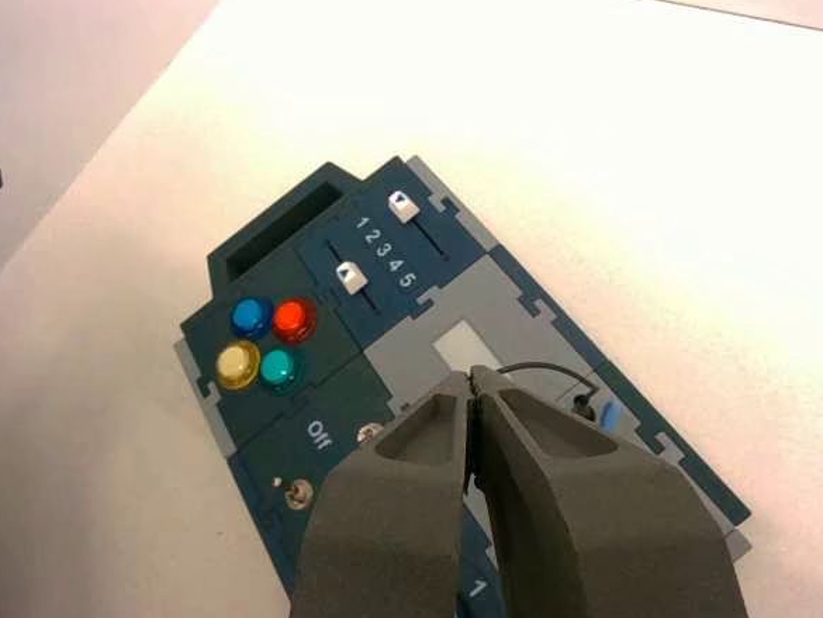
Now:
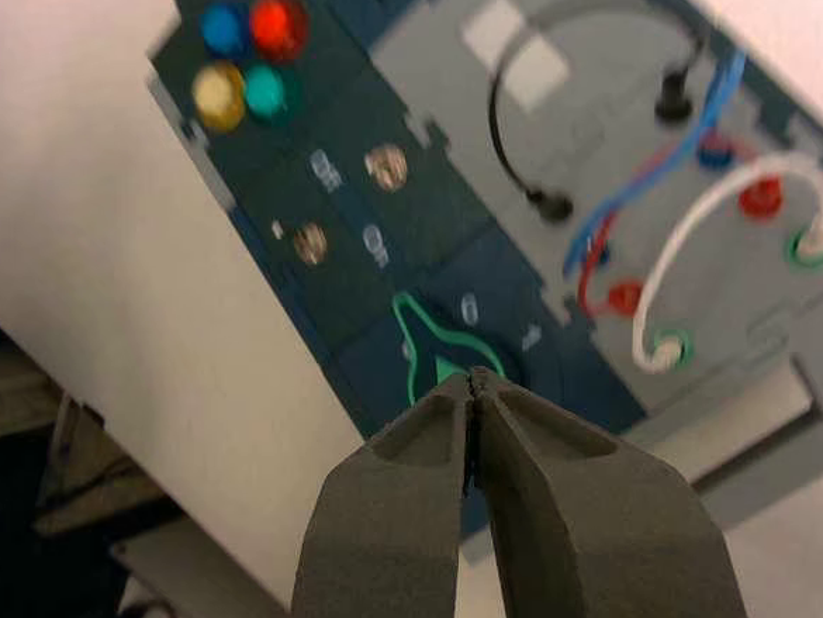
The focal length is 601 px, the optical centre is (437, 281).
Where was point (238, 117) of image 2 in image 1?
[249, 380]
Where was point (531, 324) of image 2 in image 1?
[480, 581]
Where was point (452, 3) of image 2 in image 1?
[428, 322]
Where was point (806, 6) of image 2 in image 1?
[672, 341]
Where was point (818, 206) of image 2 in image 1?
hidden
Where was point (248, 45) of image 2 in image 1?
[267, 329]
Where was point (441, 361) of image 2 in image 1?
hidden
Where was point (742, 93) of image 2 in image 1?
[627, 410]
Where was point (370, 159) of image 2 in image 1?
[357, 429]
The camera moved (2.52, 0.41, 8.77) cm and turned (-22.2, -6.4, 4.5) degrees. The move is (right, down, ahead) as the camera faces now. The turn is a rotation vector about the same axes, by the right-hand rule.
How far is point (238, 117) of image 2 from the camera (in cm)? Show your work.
Match in image 1: (249, 380)
Lens distortion: small
Corrected for the turn = (249, 380) rotated by (22.2, 6.4, -4.5) degrees = (319, 156)
Disparity in x = 319 - 238 = 81 px
Pixels from centre = 319 - 437 = -118 px
Depth = (focal length × move right - pixels from centre × move ahead) / disparity = (601 × 2.52 - (-118) × 8.77) / 81 = (1514.52 - (-1034.86)) / 81 = 2549.38 / 81 = 31.5 cm
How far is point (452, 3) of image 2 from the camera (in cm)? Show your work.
Match in image 1: (428, 322)
Lens distortion: small
Corrected for the turn = (428, 322) rotated by (22.2, 6.4, -4.5) degrees = (491, 80)
Disparity in y = 80 - 3 = 77 px
Pixels from centre = 80 - 281 = -201 px
Depth = (focal length × move down - pixels from centre × move ahead) / disparity = (601 × 0.41 - (-201) × 8.77) / 77 = (246.41 - (-1762.77)) / 77 = 2009.18 / 77 = 26.1 cm
